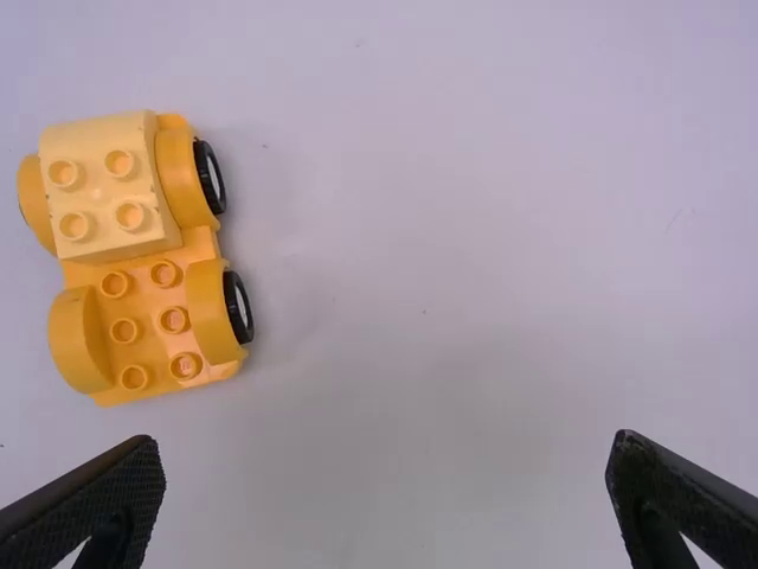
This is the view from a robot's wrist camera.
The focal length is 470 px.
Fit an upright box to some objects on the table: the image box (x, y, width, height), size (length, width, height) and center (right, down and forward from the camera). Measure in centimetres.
- yellow toy car: [18, 110, 235, 295]; [9.1, 5.8, 4.1]; [-7.8, -0.9, 15.7] cm

